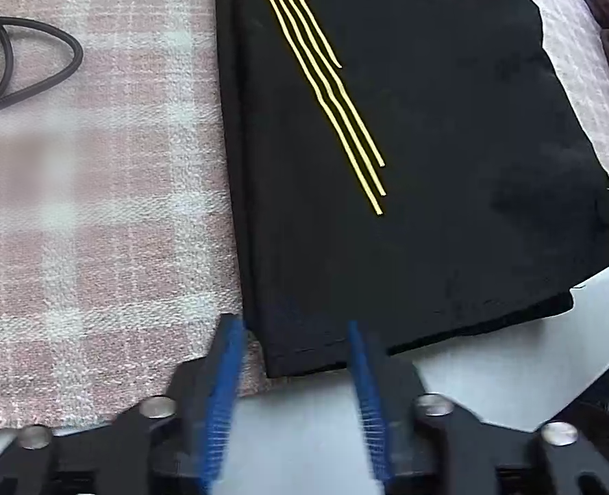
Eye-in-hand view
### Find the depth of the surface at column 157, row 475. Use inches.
2.6 in.

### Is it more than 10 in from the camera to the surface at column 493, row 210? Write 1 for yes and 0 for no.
0

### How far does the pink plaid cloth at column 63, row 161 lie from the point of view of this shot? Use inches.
5.5 in.

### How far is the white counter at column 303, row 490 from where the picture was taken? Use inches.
6.0 in.

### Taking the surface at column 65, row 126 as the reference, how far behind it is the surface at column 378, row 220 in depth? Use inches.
1.6 in.

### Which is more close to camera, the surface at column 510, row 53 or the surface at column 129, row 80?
The surface at column 129, row 80.

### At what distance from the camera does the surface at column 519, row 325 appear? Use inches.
8.6 in.

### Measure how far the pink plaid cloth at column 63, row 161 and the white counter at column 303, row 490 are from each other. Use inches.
6.3 in.

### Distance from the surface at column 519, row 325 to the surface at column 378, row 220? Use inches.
4.5 in.

